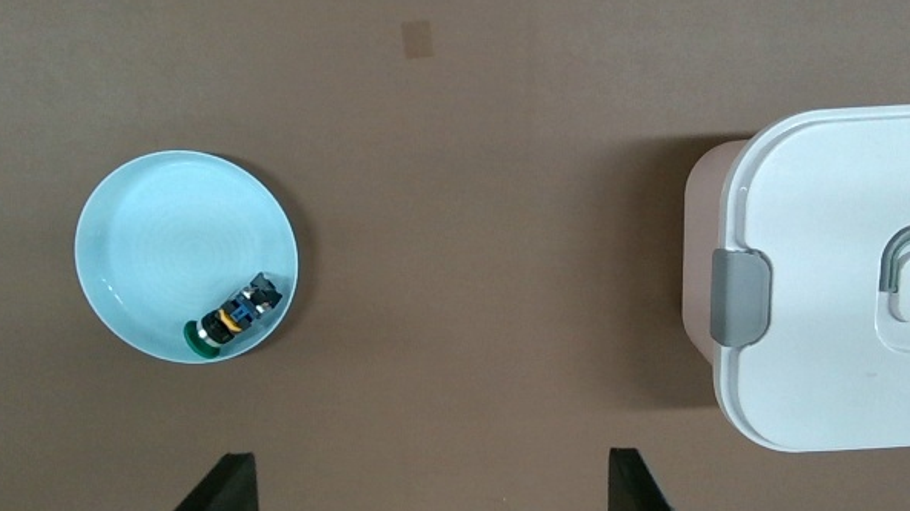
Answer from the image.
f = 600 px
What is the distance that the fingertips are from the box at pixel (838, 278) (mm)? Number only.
335
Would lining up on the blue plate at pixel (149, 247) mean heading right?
nope
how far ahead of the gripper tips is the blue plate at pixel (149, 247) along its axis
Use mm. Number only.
354
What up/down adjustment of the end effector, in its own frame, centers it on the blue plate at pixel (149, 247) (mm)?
22 up
